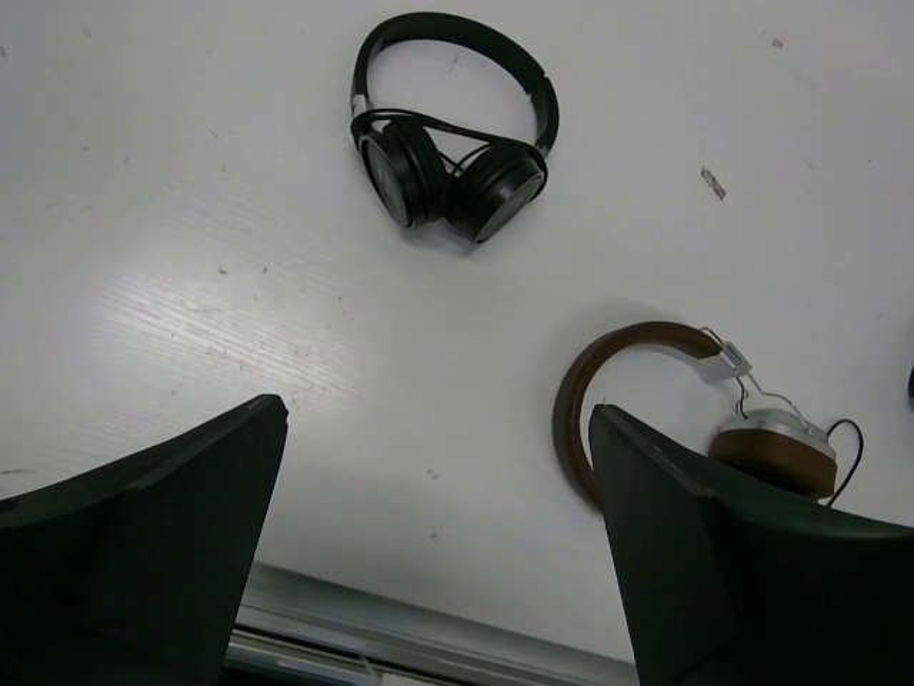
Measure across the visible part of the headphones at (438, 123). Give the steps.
True span ≈ 14.1 cm
Opposite edges: (351, 103), (550, 149)
Span in the image = √((550 - 351)² + (149 - 103)²) = 204 px
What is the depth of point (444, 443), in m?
0.382
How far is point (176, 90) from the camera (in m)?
0.360
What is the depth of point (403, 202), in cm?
34.0
